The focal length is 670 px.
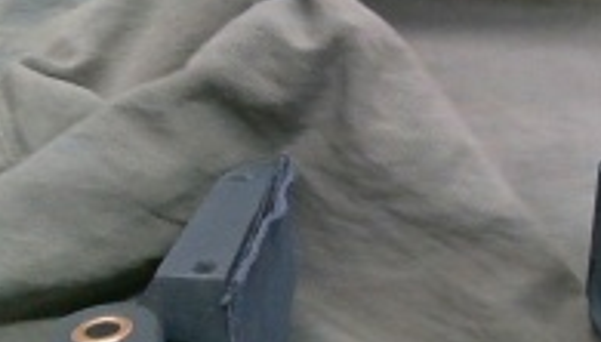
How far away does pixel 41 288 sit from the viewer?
3.91 inches

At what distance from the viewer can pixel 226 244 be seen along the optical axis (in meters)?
0.079

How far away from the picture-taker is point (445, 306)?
100mm

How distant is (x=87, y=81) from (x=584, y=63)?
92 millimetres

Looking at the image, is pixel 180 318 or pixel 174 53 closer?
pixel 180 318

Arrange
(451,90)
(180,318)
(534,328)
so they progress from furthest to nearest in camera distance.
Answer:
(451,90), (534,328), (180,318)

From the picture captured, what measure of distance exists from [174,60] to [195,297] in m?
0.053

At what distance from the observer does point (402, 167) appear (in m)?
0.105

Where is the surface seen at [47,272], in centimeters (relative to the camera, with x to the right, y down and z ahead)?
(-3.5, 1.4, 9.9)

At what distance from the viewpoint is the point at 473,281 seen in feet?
0.331

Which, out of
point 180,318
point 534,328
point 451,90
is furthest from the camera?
point 451,90

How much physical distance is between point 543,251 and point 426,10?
2.09 inches

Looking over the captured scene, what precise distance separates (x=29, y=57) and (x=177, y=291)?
5.9 centimetres

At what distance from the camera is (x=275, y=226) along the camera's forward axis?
3.55 inches

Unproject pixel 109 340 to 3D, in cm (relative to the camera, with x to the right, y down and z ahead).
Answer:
(-1.9, 1.7, 7.0)

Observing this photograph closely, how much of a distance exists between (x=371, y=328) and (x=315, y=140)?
0.104 ft

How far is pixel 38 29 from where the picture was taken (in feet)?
0.394

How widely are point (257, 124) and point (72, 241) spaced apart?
0.107 ft

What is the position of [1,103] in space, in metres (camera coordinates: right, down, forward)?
(-0.046, -0.011, 0.111)

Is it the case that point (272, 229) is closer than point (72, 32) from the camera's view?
Yes

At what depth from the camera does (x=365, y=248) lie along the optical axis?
0.350 feet

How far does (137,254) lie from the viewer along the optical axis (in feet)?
0.329

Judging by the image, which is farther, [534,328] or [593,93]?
[593,93]
